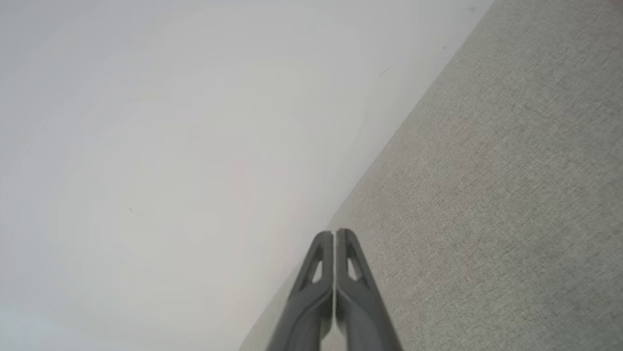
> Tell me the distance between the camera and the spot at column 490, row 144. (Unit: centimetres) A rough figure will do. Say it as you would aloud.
Twenty-three centimetres
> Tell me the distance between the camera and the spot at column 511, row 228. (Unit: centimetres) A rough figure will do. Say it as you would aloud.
Nineteen centimetres
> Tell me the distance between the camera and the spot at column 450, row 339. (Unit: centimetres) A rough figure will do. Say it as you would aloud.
Nineteen centimetres
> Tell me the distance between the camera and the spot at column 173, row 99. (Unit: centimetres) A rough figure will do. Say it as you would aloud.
Forty centimetres
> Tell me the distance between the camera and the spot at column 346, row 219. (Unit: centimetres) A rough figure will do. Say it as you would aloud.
Forty-three centimetres
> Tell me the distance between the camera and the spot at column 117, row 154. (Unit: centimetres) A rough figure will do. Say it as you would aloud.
Forty-four centimetres
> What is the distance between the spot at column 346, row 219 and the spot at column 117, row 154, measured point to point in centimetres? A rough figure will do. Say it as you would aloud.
Thirty-two centimetres
